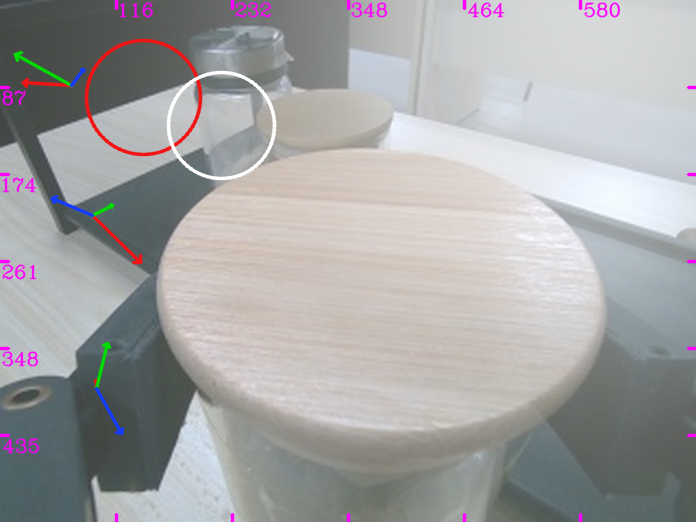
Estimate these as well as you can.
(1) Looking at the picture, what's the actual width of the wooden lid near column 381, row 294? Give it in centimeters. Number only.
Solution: 6.3
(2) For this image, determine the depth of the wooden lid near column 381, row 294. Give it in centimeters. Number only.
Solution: 6.9
